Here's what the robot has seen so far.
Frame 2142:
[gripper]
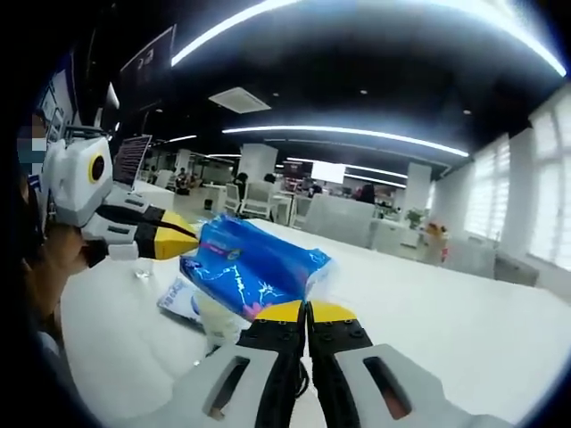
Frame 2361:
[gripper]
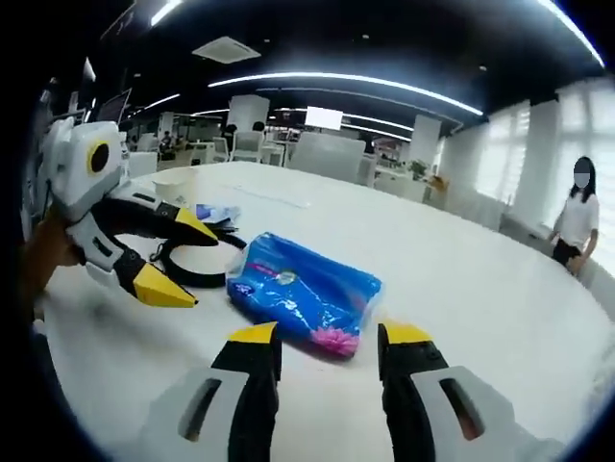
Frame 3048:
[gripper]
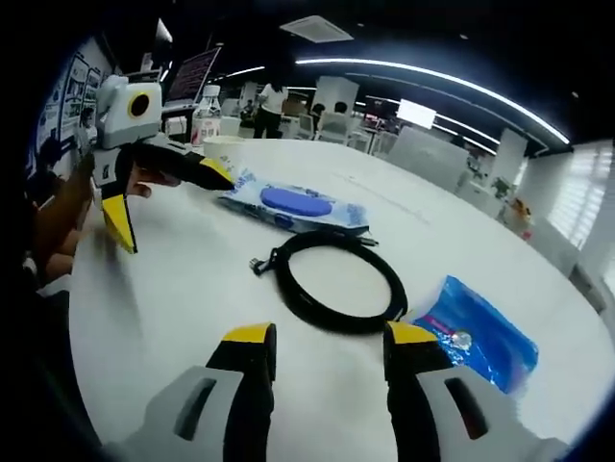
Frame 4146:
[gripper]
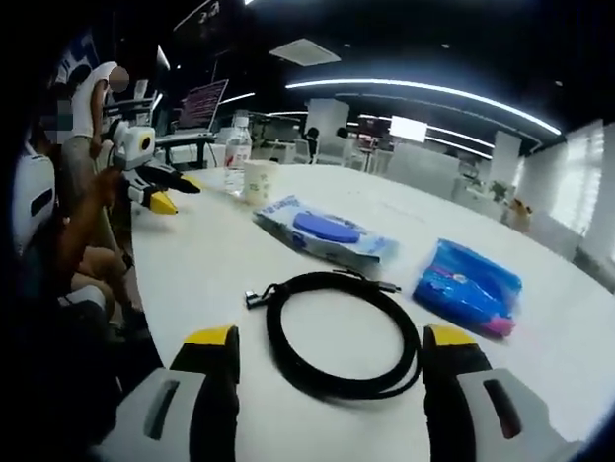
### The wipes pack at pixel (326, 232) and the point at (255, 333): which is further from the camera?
wipes pack at pixel (326, 232)

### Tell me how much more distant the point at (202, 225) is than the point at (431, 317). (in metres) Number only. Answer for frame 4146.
0.13

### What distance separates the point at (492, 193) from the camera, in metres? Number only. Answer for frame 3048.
2.38

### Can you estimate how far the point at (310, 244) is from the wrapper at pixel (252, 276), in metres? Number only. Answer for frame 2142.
0.77

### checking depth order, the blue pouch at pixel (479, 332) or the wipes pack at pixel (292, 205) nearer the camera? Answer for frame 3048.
blue pouch

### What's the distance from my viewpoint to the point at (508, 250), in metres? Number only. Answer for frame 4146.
0.38

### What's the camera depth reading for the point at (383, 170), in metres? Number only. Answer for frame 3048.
0.74

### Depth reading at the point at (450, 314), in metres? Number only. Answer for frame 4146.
0.17

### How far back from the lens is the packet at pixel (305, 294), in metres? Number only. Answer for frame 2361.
0.18

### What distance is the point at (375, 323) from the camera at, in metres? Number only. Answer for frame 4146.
0.17

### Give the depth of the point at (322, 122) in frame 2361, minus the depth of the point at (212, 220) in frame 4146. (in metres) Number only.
2.55

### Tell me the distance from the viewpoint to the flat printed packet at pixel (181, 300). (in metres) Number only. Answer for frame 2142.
0.28

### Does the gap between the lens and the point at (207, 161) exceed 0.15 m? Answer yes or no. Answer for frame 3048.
Yes

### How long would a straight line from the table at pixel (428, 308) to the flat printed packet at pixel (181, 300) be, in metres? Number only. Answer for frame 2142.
0.63

